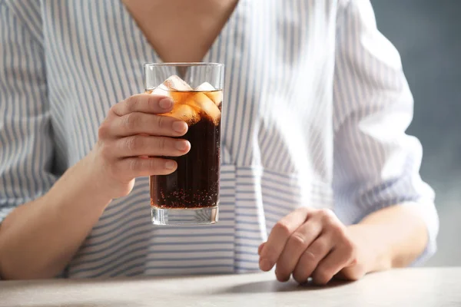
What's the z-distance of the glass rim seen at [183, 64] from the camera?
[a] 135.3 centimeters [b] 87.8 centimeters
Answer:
b
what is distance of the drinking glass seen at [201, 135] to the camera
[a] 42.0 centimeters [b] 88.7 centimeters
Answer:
b
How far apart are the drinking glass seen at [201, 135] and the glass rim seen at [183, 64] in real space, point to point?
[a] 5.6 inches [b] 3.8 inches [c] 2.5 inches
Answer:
c
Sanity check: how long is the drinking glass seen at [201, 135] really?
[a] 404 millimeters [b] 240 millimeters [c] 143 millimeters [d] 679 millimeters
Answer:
c
